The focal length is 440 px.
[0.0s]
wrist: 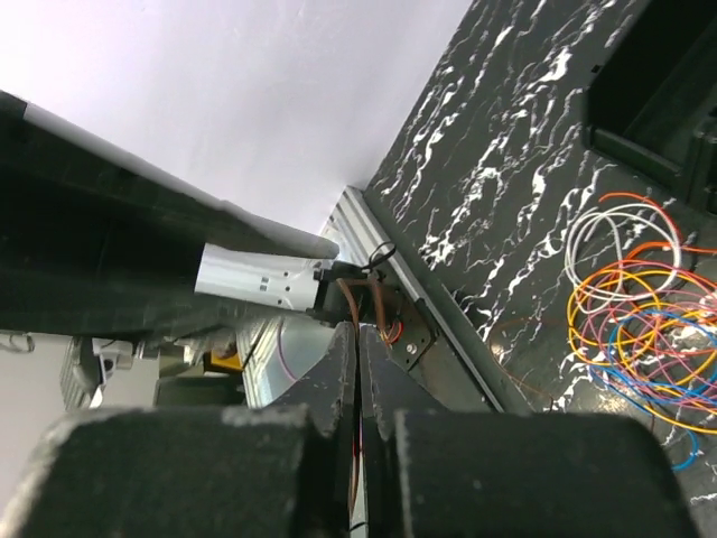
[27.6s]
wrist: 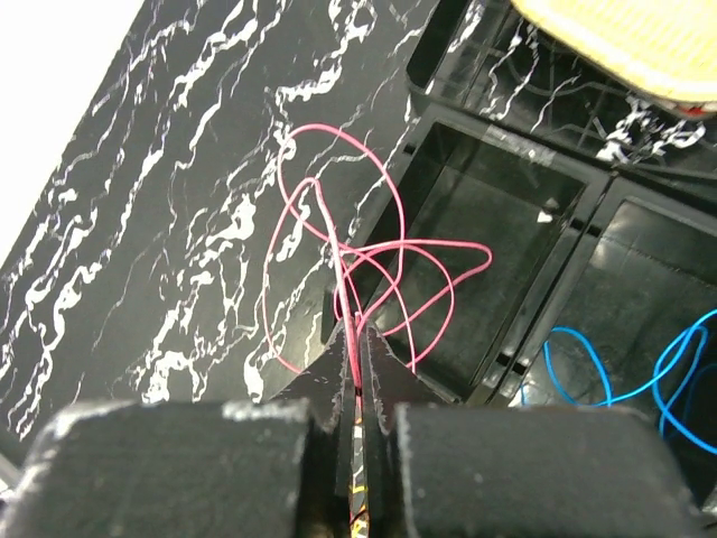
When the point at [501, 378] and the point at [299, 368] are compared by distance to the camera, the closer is the point at [501, 378].
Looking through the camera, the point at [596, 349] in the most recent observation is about 30.5 cm away.
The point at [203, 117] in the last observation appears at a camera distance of 42.2 cm.
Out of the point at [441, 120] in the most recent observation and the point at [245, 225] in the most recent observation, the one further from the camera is the point at [245, 225] in the most recent observation.
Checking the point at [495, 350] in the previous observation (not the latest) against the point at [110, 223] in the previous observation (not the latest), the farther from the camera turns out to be the point at [495, 350] in the previous observation (not the latest).
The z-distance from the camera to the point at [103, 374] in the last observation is 40.8 cm.
